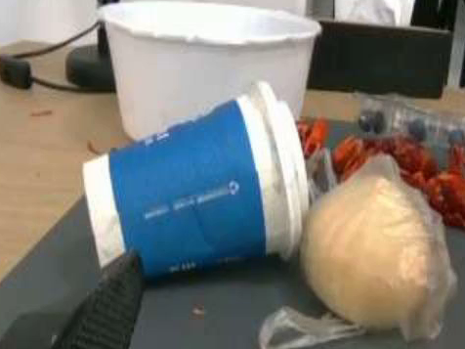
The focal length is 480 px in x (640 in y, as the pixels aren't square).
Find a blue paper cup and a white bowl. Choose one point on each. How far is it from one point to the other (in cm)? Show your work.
Blue paper cup: pixel (208, 191), depth: about 27.4 cm
White bowl: pixel (186, 57), depth: about 40.5 cm
Difference across the image: about 9.8 cm
Depth difference = 40.5 - 27.4 = 13.1 cm
Straight-line distance = sqrt(difference across the image^2 + depth difference^2) = sqrt(9.8^2 + 13.1^2) = 16.4 cm
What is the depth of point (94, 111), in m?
0.556
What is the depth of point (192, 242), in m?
0.280
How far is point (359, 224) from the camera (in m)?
0.267
